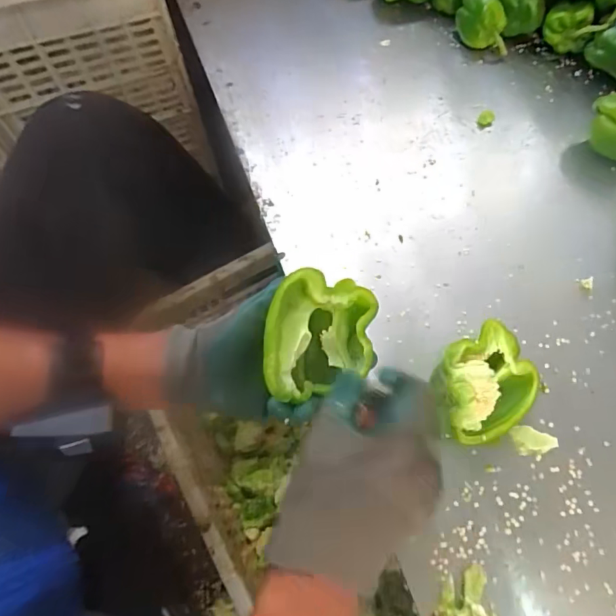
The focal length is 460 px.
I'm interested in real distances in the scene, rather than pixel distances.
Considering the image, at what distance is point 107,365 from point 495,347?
1.135ft

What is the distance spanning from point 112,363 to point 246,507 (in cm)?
32.0

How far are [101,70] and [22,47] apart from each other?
0.093 metres

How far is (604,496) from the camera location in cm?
40.5

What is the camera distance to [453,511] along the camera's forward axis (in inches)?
16.09

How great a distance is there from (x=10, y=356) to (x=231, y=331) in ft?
0.530

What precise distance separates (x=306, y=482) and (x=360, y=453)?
0.037 m

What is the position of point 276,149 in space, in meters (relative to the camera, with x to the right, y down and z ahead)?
(-0.038, -0.209, 0.589)

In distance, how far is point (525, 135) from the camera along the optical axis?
1.942 feet

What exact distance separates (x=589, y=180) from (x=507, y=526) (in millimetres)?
439

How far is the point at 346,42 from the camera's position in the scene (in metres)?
0.680

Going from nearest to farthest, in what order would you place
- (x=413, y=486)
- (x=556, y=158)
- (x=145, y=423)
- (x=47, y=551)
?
(x=413, y=486) < (x=47, y=551) < (x=556, y=158) < (x=145, y=423)

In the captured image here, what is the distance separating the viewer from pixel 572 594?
0.377 metres

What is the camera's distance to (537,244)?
0.515 meters

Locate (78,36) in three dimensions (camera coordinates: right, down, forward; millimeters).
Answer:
(-293, -352, 599)

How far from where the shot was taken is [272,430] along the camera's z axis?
74.2 centimetres

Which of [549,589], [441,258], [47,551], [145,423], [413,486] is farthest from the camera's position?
[145,423]

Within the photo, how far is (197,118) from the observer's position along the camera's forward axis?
777 millimetres

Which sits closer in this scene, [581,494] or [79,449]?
[79,449]

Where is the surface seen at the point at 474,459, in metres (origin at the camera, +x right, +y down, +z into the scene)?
(0.158, 0.140, 0.427)

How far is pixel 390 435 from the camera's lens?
290 mm

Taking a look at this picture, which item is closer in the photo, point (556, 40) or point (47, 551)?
point (47, 551)

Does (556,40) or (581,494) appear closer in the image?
(581,494)
